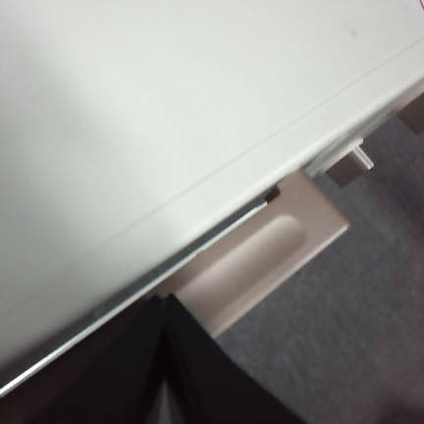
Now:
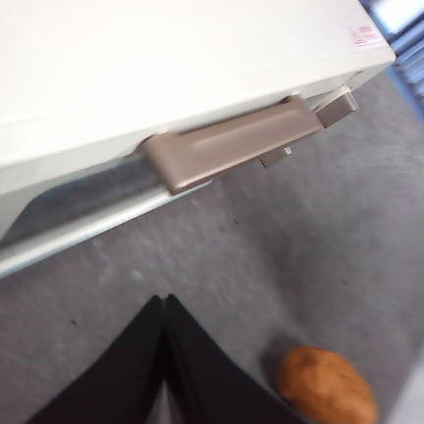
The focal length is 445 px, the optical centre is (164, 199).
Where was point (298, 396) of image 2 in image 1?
out of view
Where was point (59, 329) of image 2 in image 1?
out of view
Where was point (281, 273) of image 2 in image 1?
[396, 315]
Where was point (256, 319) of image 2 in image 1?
[358, 395]
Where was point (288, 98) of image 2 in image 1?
[277, 185]
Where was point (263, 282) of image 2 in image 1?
[367, 335]
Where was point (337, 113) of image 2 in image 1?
out of view
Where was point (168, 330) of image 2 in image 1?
on the gripper
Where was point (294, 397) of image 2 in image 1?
out of view
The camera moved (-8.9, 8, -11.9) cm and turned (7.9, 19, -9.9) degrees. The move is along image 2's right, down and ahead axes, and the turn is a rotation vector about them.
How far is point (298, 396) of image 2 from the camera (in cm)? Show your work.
Match in image 1: out of view, so can't triangulate
Estimated depth ≈ 39.1 cm
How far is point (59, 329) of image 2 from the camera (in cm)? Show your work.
Match in image 1: out of view, so can't triangulate
Estimated depth ≈ 33.5 cm
